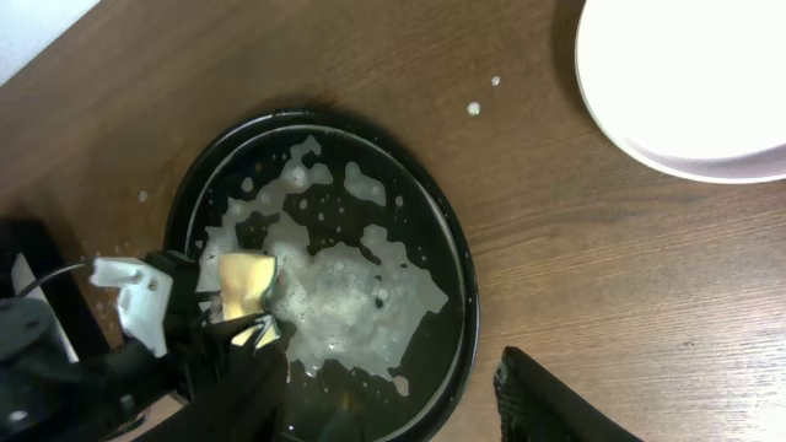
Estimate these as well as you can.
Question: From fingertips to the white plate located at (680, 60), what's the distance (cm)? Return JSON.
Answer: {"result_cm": 30.4}

